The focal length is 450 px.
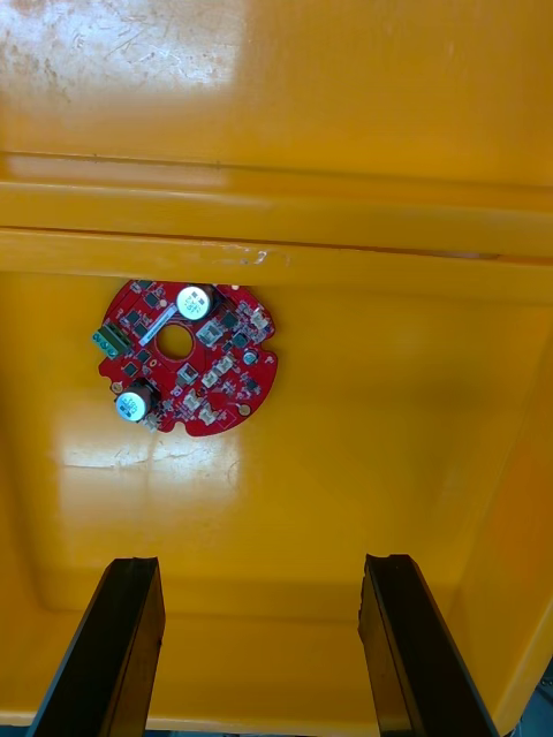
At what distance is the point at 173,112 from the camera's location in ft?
0.637

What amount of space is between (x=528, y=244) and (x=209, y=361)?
147 millimetres

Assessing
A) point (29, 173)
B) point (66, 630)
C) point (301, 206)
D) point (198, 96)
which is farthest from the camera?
point (66, 630)

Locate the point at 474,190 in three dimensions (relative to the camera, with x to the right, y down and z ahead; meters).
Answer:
(0.090, -0.072, 0.194)

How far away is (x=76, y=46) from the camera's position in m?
0.185

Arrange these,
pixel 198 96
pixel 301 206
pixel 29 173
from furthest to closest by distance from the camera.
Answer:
pixel 198 96 → pixel 29 173 → pixel 301 206

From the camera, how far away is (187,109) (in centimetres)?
19.4

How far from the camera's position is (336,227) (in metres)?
0.151

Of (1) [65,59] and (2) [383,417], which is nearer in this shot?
(1) [65,59]

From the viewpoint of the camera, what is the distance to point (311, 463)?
0.890ft

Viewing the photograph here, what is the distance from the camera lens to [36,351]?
9.56 inches

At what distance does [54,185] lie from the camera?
0.147 m

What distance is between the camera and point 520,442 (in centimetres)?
26.0

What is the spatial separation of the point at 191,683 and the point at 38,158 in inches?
12.56

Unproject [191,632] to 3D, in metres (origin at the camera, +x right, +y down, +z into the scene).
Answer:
(-0.053, 0.197, 0.321)

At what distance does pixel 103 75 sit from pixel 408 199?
0.138 metres

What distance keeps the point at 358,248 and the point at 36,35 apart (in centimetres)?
16.0

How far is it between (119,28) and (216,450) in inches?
8.27

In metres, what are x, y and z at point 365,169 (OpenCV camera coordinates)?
(0.045, -0.084, 0.203)

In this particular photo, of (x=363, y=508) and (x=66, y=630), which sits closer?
(x=363, y=508)

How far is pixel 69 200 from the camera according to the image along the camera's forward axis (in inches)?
5.83

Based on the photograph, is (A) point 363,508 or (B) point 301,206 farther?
(A) point 363,508

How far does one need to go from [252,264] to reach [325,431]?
5.31 inches
